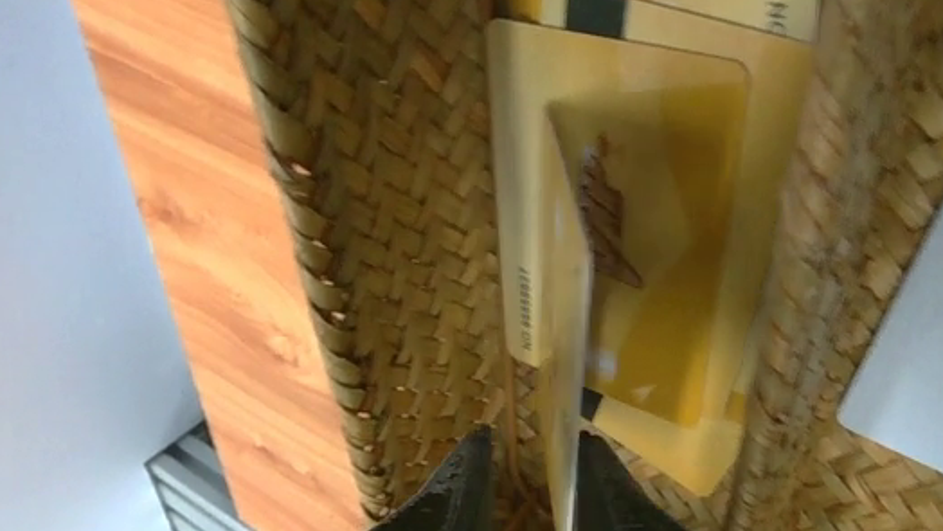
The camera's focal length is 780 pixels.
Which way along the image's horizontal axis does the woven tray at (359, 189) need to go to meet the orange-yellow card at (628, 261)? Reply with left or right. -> right
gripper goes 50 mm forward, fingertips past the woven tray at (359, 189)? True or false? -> true
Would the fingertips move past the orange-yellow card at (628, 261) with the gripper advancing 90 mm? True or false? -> true
